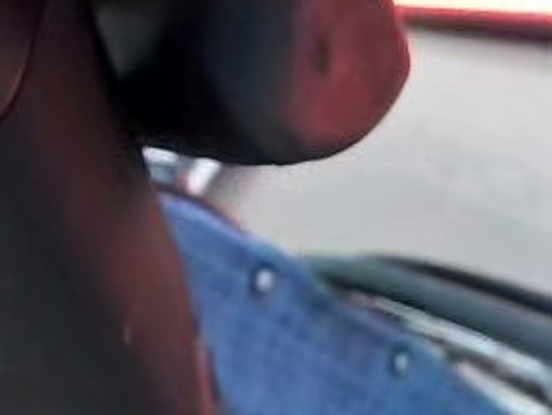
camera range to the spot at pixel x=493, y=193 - 86.8 centimeters.
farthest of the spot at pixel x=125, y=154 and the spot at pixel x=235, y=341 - The spot at pixel x=235, y=341.
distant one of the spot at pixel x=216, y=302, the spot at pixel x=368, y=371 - The spot at pixel x=368, y=371.
